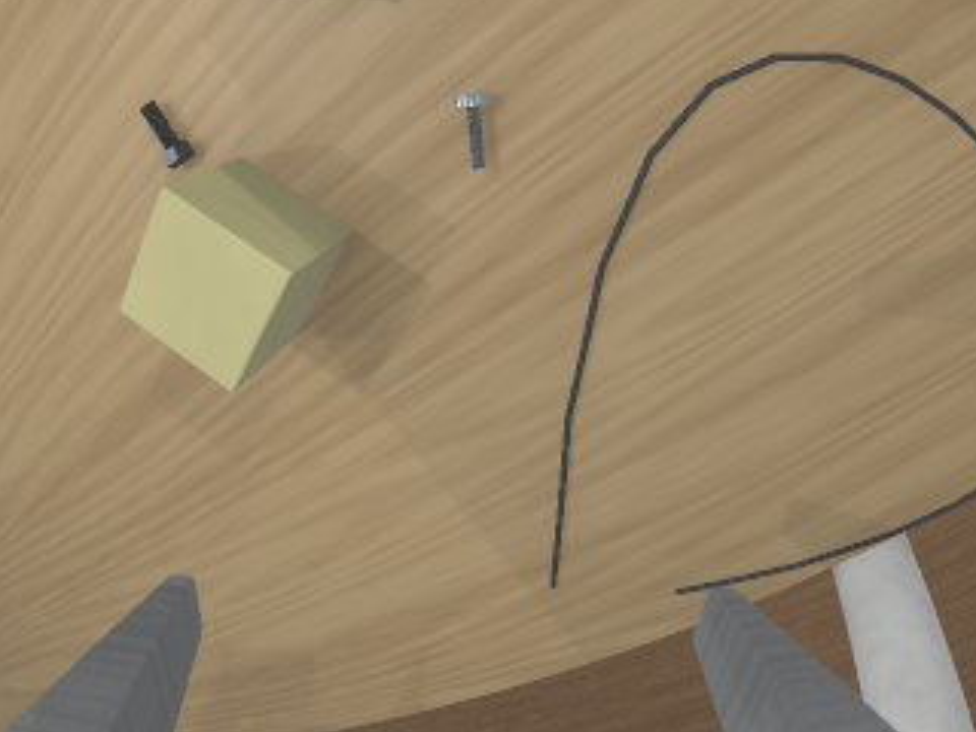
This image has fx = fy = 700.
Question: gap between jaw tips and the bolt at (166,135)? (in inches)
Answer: 9.3

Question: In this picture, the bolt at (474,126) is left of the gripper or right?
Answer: right

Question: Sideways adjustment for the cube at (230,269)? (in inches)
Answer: left: 2.8

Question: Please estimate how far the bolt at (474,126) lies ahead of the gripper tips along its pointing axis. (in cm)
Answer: 15.8

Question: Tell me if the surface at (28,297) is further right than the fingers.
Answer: No.

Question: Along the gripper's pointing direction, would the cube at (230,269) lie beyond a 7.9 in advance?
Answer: No.

